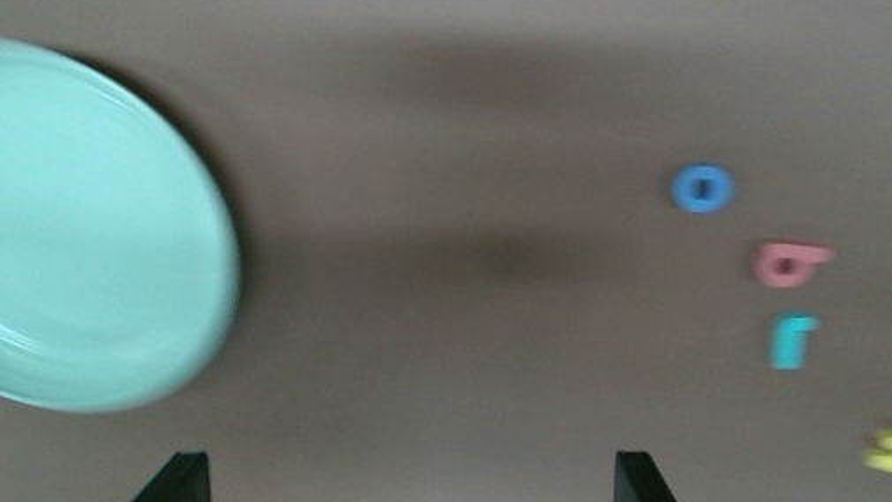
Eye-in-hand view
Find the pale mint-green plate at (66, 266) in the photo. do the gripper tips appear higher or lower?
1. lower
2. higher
1. lower
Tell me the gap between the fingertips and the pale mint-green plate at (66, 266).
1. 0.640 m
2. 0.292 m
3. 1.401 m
2. 0.292 m
